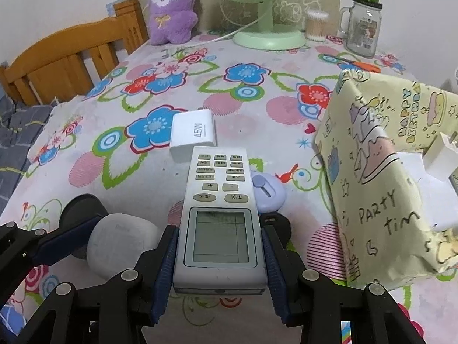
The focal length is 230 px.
If the image were rotated by 180 degrees, would the purple plush toy lie to the left or right of the lilac round gadget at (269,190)?
right
Suppose the purple plush toy leans over sideways onto the lilac round gadget. Which side of the purple plush toy should be propped, left or right, camera's view?
right
